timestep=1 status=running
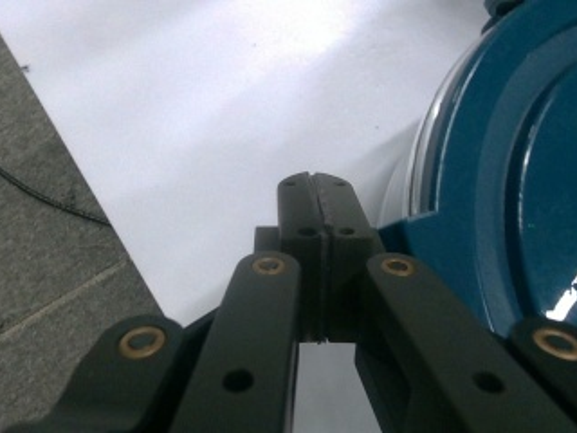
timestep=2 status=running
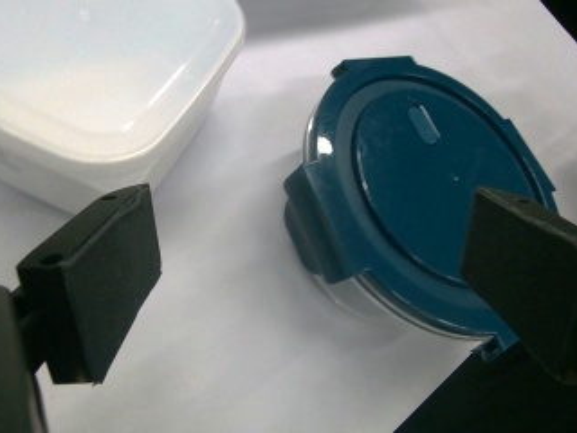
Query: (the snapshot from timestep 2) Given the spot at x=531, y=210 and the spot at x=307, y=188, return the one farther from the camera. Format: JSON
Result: {"estimate": "spot at x=307, y=188"}
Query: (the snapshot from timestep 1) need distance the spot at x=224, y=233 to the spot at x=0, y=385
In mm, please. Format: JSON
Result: {"estimate_mm": 787}
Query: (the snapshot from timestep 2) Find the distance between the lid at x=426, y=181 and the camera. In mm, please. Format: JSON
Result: {"estimate_mm": 182}
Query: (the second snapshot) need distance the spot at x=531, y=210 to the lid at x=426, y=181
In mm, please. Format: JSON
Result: {"estimate_mm": 97}
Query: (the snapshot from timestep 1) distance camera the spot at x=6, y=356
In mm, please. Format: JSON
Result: {"estimate_mm": 693}
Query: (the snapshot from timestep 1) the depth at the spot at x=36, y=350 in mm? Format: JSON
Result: {"estimate_mm": 703}
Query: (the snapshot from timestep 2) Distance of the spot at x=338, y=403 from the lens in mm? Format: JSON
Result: {"estimate_mm": 195}
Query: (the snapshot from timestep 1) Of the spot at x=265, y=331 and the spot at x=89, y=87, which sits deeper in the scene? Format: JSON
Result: {"estimate": "spot at x=89, y=87"}
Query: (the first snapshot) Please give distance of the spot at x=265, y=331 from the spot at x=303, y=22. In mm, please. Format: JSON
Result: {"estimate_mm": 140}
